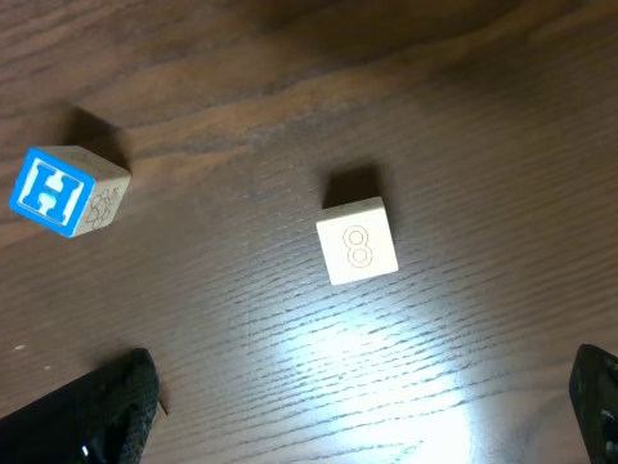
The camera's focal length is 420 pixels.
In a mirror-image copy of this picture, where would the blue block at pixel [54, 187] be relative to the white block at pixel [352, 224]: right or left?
right
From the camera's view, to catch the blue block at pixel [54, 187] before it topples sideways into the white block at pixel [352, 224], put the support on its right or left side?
right
